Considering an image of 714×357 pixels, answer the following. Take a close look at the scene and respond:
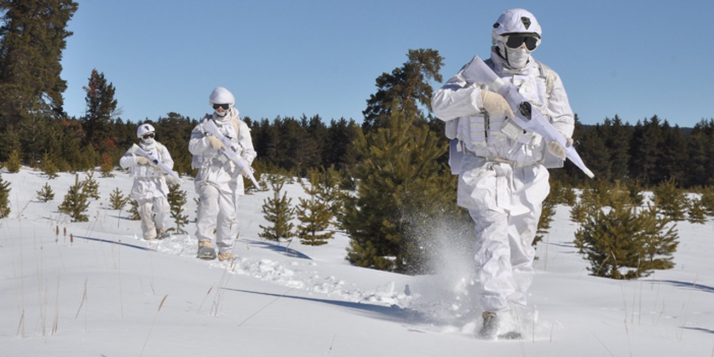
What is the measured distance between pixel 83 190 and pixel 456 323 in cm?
1744

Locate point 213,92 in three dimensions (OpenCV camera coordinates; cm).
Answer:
(-207, -124, 813)

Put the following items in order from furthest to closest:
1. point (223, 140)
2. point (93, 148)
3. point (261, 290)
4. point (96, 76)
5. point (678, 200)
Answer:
point (96, 76) → point (93, 148) → point (678, 200) → point (223, 140) → point (261, 290)

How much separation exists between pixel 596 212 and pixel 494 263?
7855mm

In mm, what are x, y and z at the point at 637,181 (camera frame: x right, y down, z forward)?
(13650, 122, 27453)

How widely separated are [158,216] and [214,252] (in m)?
4.18

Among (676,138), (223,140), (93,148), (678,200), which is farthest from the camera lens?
(676,138)

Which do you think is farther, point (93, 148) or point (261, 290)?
point (93, 148)

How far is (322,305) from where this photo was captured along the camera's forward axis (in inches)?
166

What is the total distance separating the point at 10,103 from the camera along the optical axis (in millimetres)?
27609

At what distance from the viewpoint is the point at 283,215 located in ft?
49.6

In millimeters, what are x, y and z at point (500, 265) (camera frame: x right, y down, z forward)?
(949, 579, 3740)

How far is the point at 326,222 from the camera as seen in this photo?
1448cm

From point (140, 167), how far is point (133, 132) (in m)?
47.4

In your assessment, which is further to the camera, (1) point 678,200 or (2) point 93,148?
(2) point 93,148

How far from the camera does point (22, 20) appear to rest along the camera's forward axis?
92.2 feet

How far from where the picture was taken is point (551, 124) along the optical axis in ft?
13.3

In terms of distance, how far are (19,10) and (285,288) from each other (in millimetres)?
29689

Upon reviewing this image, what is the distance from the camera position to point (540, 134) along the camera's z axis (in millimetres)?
3914

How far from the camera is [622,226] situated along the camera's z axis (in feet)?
33.0

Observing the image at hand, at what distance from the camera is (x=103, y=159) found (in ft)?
108

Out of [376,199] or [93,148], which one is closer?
[376,199]

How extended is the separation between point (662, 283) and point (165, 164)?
368 inches
